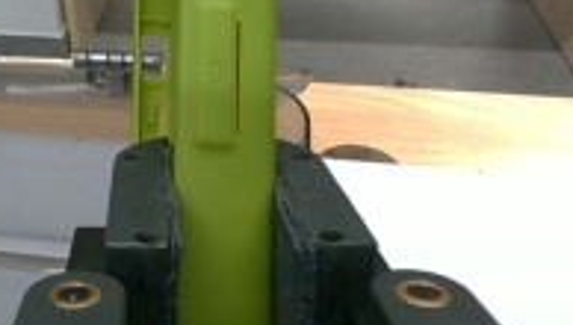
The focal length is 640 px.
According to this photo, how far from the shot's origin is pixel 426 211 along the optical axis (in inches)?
12.21

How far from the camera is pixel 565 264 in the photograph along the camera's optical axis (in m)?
0.293

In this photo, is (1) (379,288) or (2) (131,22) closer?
(1) (379,288)

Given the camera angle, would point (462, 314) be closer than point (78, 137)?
Yes

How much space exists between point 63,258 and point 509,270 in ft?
0.613

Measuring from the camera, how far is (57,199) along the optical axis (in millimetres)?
256

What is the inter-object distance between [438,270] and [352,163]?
71 mm

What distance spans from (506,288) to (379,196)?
6.6cm

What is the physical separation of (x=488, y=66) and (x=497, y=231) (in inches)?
53.82

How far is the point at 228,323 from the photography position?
0.291 feet

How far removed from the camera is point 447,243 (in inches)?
11.67

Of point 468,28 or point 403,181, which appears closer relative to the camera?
point 403,181

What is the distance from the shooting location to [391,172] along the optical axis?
1.081 ft

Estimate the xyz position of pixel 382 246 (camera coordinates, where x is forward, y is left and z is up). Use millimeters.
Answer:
(291, -39, -36)

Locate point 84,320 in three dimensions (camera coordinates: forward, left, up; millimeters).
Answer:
(63, 20, -16)

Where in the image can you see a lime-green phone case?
(217, 166)

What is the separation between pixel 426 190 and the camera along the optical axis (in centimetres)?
32.2

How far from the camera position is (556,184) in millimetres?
332
